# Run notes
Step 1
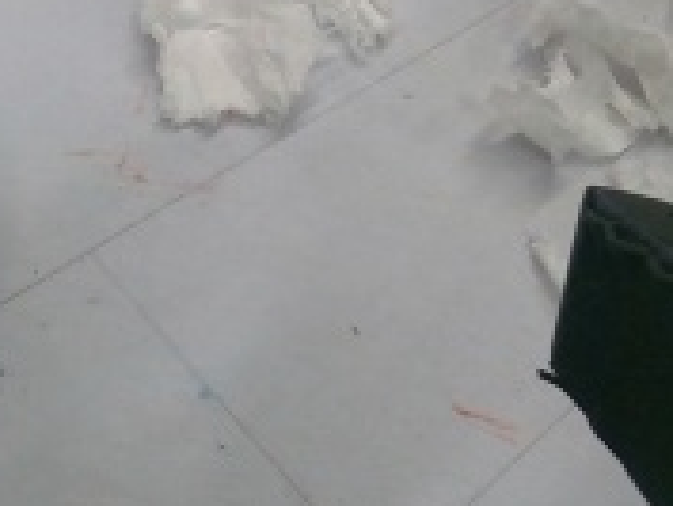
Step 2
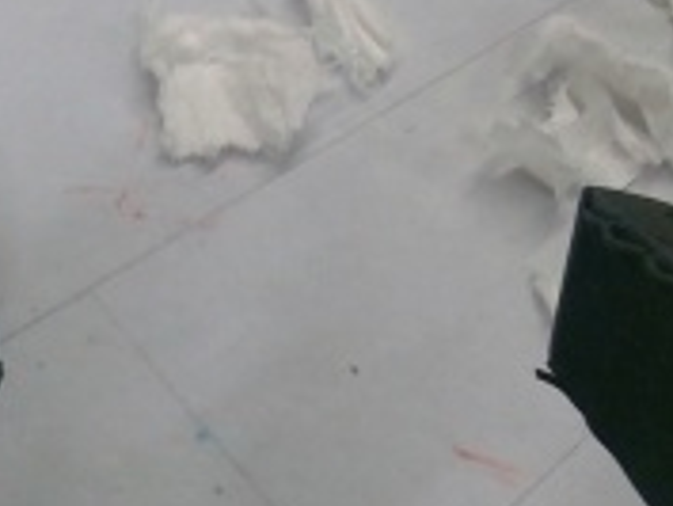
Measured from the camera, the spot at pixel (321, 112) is two hundred twenty-one millimetres away.
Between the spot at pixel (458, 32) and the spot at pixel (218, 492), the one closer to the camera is the spot at pixel (218, 492).
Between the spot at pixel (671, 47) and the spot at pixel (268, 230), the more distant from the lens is the spot at pixel (671, 47).
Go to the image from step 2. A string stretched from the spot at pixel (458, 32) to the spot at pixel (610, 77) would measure forty-five millimetres.
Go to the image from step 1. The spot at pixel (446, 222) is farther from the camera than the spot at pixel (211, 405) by thirty-nine millimetres.
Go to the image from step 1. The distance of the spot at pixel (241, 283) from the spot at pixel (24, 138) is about sixty-five millimetres.
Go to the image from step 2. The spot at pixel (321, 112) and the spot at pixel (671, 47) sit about one hundred ten millimetres from each other.
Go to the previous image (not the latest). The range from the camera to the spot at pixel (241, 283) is one hundred eighty-two millimetres.
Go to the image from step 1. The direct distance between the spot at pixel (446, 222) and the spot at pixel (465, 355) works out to thirty-six millimetres.
